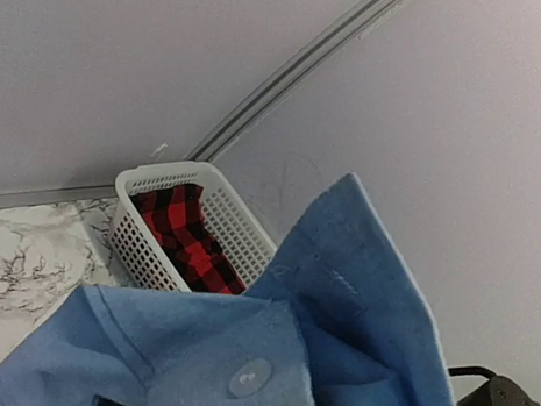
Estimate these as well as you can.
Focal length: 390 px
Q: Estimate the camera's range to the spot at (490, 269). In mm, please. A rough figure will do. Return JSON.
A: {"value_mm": 541}
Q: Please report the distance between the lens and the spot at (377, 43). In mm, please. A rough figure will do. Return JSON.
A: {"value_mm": 590}
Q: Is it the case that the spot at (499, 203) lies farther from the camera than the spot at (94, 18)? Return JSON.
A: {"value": true}
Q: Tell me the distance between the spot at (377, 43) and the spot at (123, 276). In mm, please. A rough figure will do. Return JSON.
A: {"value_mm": 528}
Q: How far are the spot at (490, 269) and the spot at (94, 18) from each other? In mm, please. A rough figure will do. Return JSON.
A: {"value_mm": 621}
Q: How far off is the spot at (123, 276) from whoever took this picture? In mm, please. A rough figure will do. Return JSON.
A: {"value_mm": 518}
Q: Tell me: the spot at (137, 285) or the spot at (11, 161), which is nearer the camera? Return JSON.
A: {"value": "spot at (11, 161)"}
